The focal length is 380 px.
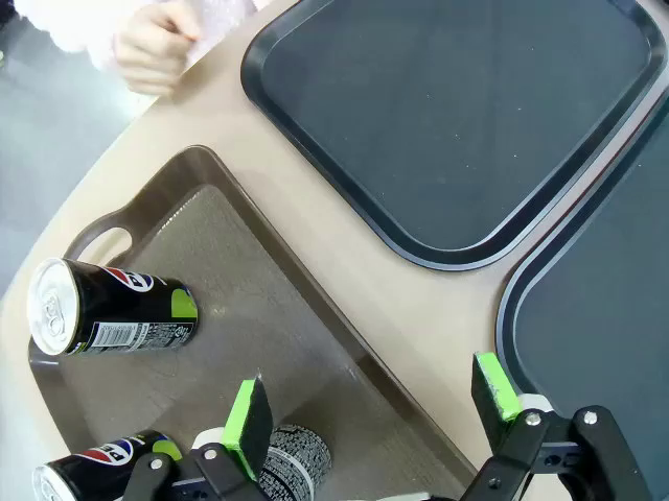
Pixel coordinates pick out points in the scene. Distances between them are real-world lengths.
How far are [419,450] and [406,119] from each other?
22.8cm

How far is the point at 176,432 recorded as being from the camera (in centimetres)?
25.8

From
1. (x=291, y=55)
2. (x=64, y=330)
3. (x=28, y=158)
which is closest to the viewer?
(x=64, y=330)

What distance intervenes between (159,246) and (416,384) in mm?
218

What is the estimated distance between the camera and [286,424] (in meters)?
0.244

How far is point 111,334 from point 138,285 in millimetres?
37

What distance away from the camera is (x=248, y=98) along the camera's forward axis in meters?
0.278

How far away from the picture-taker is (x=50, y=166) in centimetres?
103.7

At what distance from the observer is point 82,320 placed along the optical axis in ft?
0.501

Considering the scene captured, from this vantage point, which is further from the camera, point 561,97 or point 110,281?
point 561,97

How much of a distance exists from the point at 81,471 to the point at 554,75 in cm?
42.8

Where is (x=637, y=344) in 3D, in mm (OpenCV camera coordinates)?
(210, 54, 207)

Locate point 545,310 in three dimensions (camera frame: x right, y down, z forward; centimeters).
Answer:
(13.3, 2.7, 22.3)

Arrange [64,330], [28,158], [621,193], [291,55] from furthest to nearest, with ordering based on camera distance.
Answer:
[28,158] → [291,55] → [621,193] → [64,330]

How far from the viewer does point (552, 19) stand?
0.785 ft

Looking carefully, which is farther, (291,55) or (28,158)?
(28,158)

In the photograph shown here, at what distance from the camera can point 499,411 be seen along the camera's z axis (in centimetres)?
10.0

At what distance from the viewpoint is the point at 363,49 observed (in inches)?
10.39

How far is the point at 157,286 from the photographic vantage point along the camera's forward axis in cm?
21.9

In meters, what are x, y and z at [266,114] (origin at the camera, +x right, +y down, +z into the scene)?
(-0.058, -0.119, 0.267)

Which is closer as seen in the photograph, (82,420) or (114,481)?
(114,481)

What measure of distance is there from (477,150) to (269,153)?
0.151 m

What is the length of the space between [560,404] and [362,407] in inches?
5.35
